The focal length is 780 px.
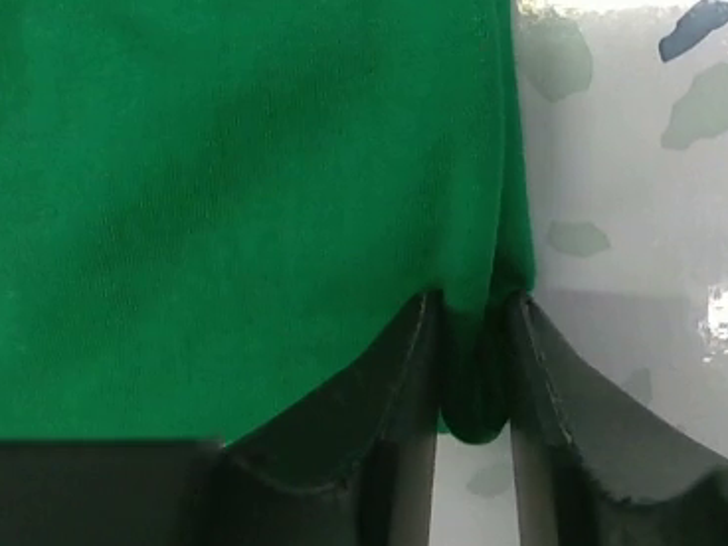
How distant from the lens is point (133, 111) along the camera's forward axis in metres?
0.152

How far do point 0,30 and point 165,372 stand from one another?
74mm

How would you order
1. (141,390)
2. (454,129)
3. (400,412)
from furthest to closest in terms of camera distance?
1. (141,390)
2. (454,129)
3. (400,412)

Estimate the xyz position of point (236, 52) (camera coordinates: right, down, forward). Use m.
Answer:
(-0.023, -0.040, 0.144)

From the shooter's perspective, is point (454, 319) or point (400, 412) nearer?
point (400, 412)

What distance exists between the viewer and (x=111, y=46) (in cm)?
15.2

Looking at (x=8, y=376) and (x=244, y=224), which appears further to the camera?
(x=8, y=376)

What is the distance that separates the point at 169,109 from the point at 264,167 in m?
0.020

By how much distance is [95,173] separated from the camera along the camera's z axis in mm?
157

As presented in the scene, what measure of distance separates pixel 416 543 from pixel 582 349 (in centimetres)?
6.5

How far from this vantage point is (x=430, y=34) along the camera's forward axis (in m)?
0.136

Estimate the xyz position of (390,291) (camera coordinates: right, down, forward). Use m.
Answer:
(0.005, 0.003, 0.150)

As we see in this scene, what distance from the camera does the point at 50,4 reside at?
0.155 meters

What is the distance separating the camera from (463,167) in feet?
0.456

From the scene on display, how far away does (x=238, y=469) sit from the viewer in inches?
1.51

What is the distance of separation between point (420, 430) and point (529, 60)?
0.072 m

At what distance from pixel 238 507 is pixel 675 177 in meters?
0.118

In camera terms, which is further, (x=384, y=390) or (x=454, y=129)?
(x=454, y=129)

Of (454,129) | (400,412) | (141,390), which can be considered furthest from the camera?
(141,390)

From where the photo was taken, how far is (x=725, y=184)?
0.132 metres

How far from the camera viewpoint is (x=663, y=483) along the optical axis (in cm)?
3.7

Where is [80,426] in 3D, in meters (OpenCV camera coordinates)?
(-0.059, 0.032, 0.176)

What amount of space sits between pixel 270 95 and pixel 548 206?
5.6 centimetres
